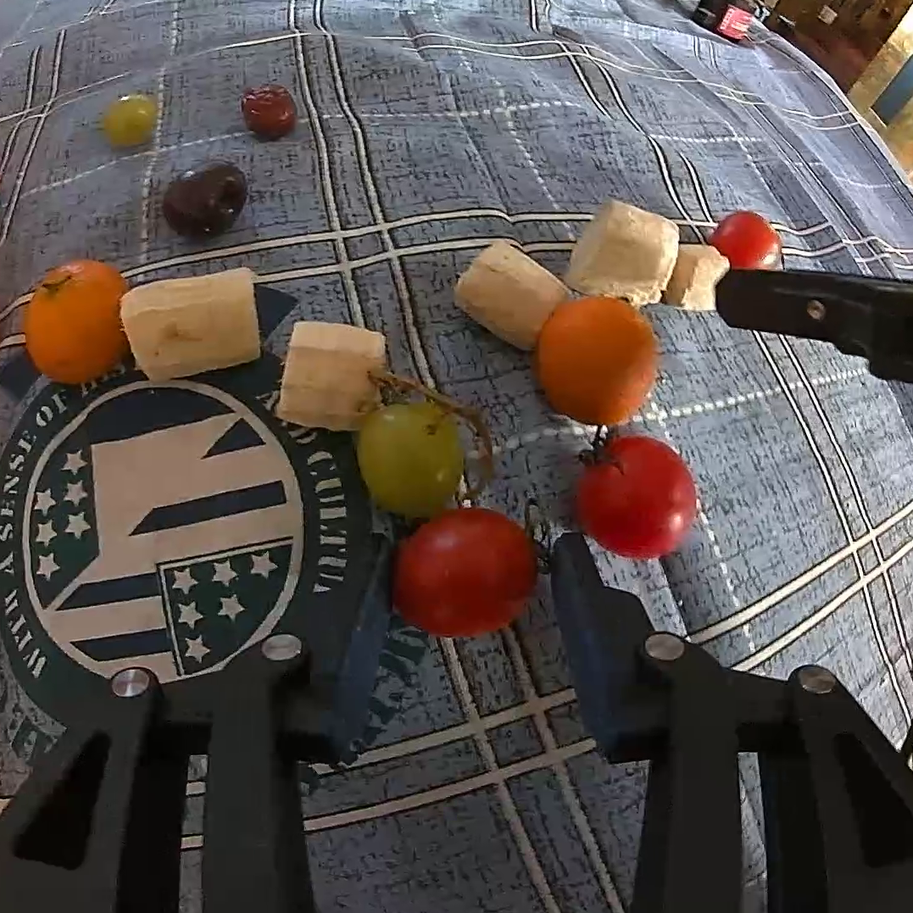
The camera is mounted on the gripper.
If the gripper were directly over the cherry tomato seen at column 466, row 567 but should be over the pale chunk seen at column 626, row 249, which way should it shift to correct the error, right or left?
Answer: right
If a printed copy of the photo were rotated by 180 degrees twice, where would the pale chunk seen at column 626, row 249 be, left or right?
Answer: right
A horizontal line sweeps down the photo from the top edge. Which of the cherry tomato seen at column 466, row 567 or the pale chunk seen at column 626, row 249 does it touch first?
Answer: the pale chunk
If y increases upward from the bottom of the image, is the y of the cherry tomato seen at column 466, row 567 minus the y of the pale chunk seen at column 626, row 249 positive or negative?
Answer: negative
